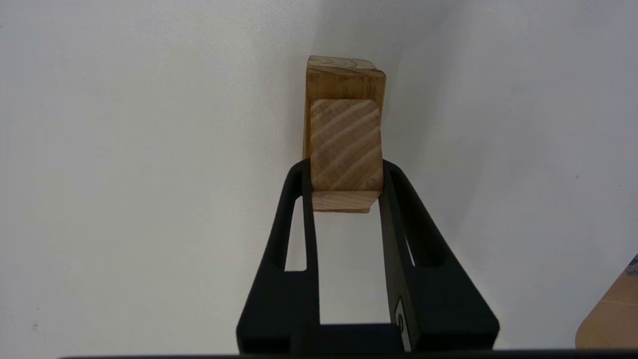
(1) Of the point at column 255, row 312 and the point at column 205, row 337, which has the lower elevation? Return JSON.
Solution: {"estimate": "point at column 205, row 337"}
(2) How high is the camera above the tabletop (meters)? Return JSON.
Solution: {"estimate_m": 0.166}
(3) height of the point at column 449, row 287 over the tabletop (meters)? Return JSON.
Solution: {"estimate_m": 0.111}
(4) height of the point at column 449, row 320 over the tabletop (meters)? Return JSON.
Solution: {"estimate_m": 0.120}
